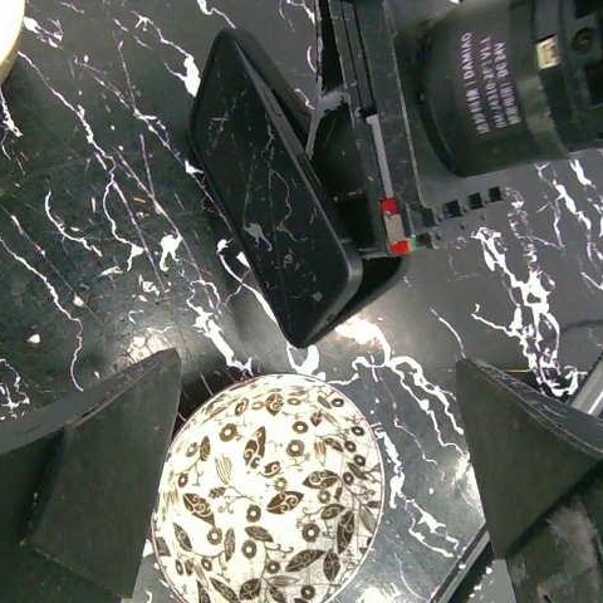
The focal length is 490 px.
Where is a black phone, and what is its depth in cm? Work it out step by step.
Position in the image: (248, 137)
Edges: (212, 50), (334, 323)
Apparent span = sqrt((334 - 212)^2 + (323 - 50)^2) = 299 px
Actual span: about 14.7 cm
Depth = focal length * actual span / apparent span = 490 * 14.7 / 299 = 24.1 cm
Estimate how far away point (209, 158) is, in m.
0.262
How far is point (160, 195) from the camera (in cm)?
27.3
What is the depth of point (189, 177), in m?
0.281
